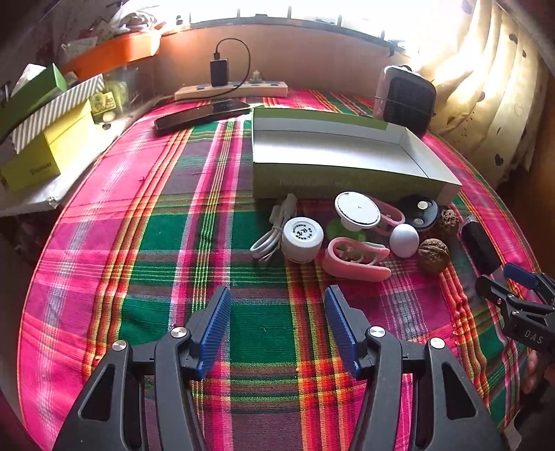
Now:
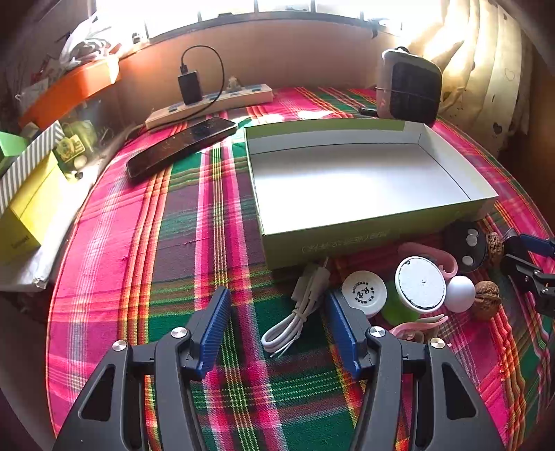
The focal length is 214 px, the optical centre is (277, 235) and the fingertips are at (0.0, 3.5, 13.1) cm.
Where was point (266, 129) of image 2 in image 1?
[271, 111]
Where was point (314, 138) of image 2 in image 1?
[310, 126]
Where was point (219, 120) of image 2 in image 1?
[238, 102]
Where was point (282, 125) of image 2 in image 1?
[284, 110]
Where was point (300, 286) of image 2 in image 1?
[276, 209]
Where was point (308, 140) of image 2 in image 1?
[304, 126]
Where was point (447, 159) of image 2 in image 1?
[421, 156]
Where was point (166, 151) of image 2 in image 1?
[190, 116]
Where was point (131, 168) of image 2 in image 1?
[158, 123]
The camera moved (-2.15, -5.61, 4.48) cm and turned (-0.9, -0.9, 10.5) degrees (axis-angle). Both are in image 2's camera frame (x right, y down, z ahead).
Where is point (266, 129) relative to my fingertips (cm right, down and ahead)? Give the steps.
In image 1: (271, 111)
Lens distortion: too large to triangulate
Estimated depth: about 20.1 cm
Right of the camera: about -1.1 cm
Down from the camera: about -10.9 cm
From the fingertips = (right, down, depth) - fingertips = (-1.1, -10.9, 20.1) - (0.0, 3.5, 13.1) = (-1.1, -14.4, 7.0) cm
Is that point where the fingertips would close? no
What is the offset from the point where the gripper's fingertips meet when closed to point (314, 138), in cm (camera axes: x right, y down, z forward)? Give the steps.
In image 1: (310, 126)
Lens distortion: too large to triangulate
Estimated depth: about 21.7 cm
Right of the camera: about 4.1 cm
Down from the camera: about -10.7 cm
From the fingertips = (right, down, depth) - fingertips = (4.1, -10.7, 21.7) - (0.0, 3.5, 13.1) = (4.1, -14.2, 8.6) cm
Is that point where the fingertips would close? no
